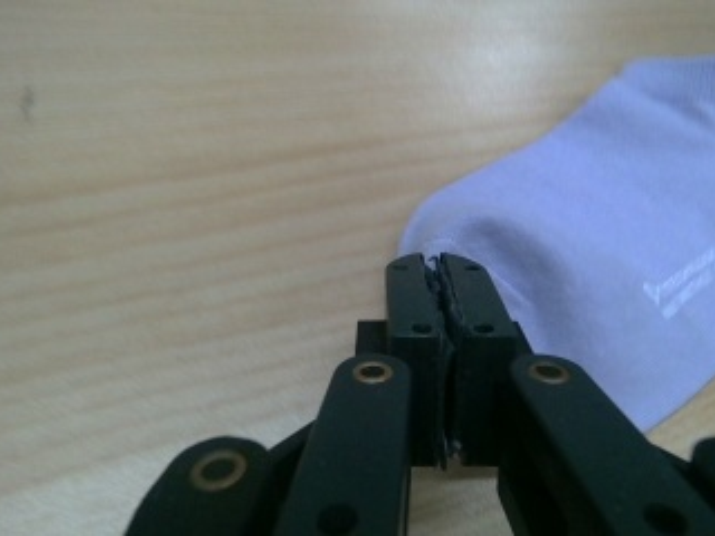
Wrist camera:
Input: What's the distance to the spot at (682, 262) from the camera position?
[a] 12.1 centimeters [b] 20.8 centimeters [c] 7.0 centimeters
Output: a
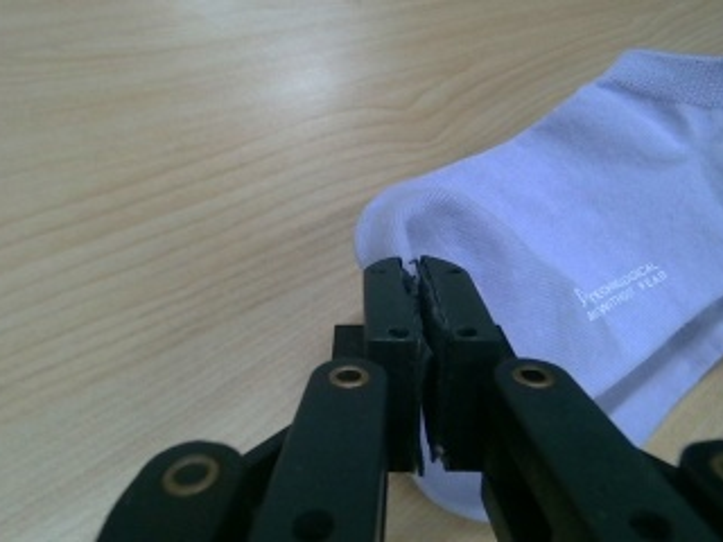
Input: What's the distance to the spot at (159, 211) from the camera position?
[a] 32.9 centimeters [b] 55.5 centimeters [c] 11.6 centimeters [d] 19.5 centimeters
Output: d
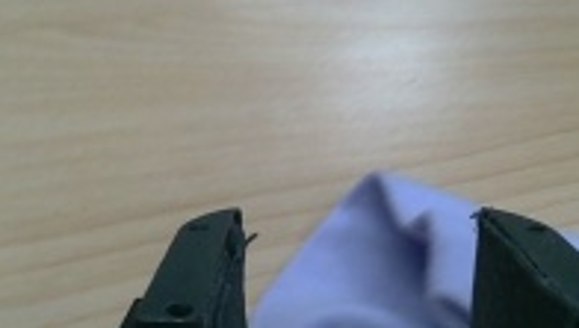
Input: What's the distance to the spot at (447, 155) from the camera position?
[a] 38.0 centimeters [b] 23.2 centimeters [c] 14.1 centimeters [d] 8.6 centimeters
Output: b
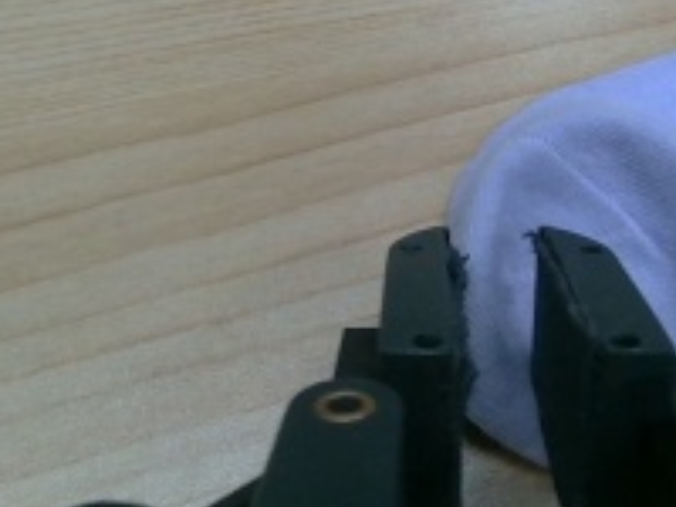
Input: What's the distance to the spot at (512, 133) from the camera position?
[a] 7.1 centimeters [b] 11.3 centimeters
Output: b
